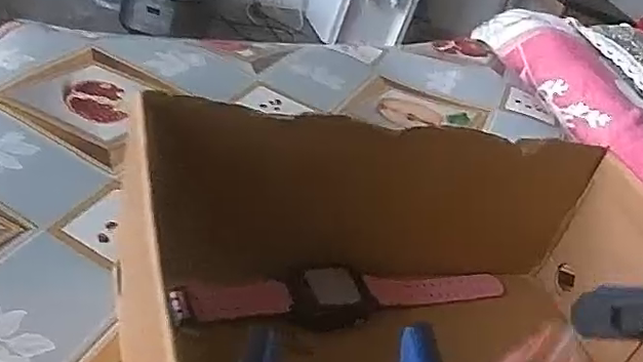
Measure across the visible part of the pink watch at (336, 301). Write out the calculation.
Real size: about 3.6 cm
Edges: (332, 266), (340, 328)
Apparent size = sqrt((340 - 332)^2 + (328 - 266)^2) = 63 px
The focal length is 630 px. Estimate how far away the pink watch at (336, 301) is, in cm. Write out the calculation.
Distance = focal length * real size / apparent size = 630 * 3.6 / 63 = 36.0 cm
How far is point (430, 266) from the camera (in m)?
0.40
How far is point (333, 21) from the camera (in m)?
1.92
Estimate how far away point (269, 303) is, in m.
0.33
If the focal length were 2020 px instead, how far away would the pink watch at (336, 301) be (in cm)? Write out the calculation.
Distance = focal length * real size / apparent size = 2020 * 3.6 / 63 = 115.4 cm
